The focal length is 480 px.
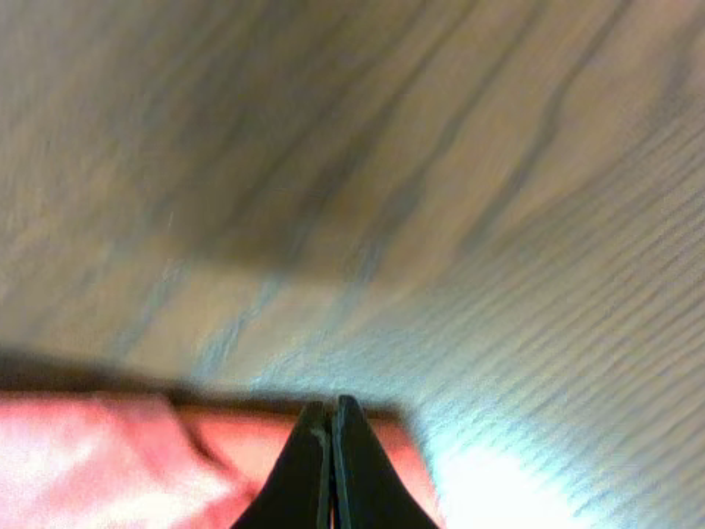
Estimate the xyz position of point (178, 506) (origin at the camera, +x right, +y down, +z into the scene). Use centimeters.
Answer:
(-5.6, 7.8, 15.1)

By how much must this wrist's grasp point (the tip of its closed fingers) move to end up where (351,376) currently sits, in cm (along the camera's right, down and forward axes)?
(0.5, 0.1, 5.6)

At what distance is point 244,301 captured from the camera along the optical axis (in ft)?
0.489

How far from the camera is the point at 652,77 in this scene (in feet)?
0.470

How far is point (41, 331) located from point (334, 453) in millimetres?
127

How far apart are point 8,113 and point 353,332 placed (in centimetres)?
13.0

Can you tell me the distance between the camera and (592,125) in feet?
0.474

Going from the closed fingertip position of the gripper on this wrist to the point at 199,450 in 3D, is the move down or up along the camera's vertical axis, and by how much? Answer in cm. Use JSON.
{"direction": "down", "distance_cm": 2.5}

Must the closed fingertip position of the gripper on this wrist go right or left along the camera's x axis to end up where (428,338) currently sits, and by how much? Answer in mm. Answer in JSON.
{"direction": "right", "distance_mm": 29}

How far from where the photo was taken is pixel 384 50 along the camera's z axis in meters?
0.143

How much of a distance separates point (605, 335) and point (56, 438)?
7.01 inches

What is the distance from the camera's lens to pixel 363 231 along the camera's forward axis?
147 millimetres

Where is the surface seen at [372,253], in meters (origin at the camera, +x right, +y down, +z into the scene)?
(0.006, -0.003, 0.148)

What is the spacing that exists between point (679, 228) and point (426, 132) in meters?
0.081

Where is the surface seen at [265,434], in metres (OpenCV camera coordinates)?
(-0.028, 0.054, 0.151)

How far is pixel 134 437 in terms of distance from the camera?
0.151m

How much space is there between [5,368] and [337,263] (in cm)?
11.6

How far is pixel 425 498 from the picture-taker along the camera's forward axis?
151mm

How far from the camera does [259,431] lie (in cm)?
15.1

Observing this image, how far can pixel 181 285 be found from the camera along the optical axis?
14.9 cm

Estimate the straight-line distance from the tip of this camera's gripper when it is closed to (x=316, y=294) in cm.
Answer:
6.0

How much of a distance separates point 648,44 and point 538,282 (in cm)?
7.6
